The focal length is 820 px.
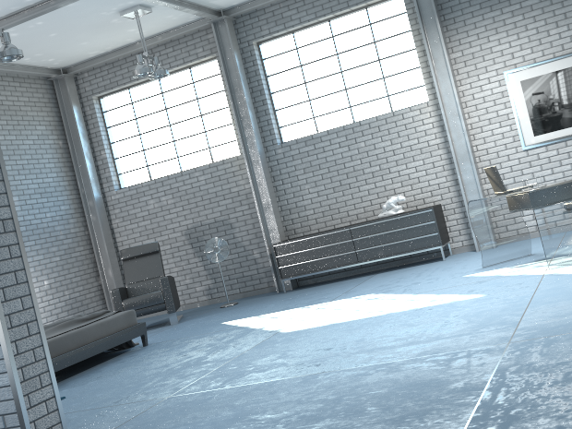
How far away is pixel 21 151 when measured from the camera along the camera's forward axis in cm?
1153

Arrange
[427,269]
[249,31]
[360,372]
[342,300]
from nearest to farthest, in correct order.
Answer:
1. [360,372]
2. [342,300]
3. [427,269]
4. [249,31]

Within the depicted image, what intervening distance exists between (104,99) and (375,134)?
4.46m

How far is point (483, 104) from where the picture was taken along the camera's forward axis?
10.4 m

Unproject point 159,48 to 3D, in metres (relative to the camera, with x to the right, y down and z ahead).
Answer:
(-1.88, -2.45, 12.02)

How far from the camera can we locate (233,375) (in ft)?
19.3

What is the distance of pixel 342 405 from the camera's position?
428cm

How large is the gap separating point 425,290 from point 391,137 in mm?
3399

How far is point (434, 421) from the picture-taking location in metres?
3.61

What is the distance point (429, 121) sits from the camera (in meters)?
10.6

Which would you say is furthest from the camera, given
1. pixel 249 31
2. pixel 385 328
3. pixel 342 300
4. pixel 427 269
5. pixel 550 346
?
pixel 249 31

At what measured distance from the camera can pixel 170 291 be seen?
10.5 m

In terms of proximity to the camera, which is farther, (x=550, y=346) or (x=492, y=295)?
(x=492, y=295)

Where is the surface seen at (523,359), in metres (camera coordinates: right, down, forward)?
(1.24, 0.76, 4.32)

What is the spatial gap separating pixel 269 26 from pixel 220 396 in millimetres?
7153

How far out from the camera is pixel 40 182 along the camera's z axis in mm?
11750

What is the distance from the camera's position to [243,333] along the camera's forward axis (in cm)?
803

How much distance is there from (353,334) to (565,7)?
5.67 meters

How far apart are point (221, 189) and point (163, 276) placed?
161 cm

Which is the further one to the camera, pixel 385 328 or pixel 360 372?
pixel 385 328

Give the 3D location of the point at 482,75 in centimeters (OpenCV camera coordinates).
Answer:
(249, -176, 1032)

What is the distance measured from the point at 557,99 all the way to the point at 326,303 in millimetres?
3914
